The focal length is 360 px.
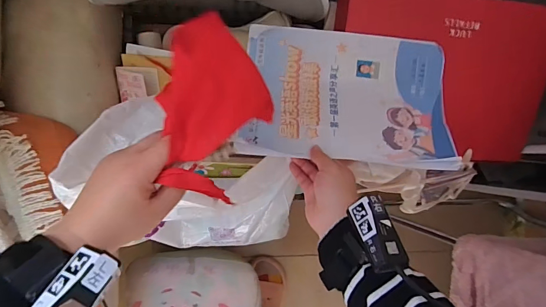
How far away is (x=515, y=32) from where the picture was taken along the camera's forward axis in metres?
0.559

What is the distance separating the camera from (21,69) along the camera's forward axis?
535 mm

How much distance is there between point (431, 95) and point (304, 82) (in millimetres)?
189

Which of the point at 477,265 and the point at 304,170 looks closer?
the point at 304,170

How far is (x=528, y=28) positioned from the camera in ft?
1.828

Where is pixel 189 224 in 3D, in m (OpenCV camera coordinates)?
(-0.135, 0.114, 0.591)

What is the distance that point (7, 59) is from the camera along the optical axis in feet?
1.812

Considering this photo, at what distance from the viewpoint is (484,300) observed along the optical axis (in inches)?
22.34

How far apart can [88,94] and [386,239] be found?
48.0cm

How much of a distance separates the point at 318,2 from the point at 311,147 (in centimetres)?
21.2

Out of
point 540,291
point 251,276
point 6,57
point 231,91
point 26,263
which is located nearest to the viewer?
point 26,263

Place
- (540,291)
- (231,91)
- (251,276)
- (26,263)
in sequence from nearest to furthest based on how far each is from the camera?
1. (26,263)
2. (231,91)
3. (540,291)
4. (251,276)

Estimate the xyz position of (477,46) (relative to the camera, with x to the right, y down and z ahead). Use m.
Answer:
(0.323, -0.169, 0.574)

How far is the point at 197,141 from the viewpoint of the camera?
316 mm

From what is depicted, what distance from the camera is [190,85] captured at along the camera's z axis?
318 mm

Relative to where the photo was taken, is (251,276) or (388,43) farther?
(251,276)

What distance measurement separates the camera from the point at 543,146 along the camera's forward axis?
752 mm

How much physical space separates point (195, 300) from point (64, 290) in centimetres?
53.9

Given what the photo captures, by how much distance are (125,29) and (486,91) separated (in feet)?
2.055

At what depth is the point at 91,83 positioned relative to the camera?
1.850 ft

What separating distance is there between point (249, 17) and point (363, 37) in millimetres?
222

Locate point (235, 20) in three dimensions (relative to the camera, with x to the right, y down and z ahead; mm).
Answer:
(-66, -235, 647)

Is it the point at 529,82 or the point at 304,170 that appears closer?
the point at 304,170
